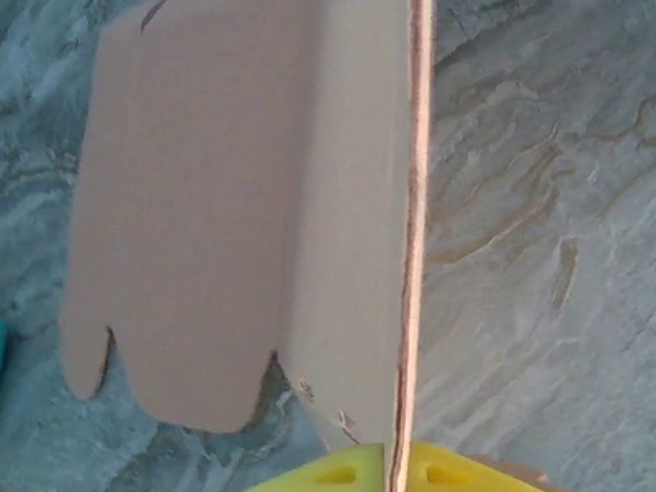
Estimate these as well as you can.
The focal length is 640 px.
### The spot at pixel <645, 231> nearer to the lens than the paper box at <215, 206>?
yes

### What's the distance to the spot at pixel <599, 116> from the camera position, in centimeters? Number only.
21.9

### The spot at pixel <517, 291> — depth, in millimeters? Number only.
217

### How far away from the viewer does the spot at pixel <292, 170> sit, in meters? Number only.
0.254

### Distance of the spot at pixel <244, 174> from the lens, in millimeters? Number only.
276

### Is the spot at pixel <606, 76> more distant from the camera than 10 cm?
yes

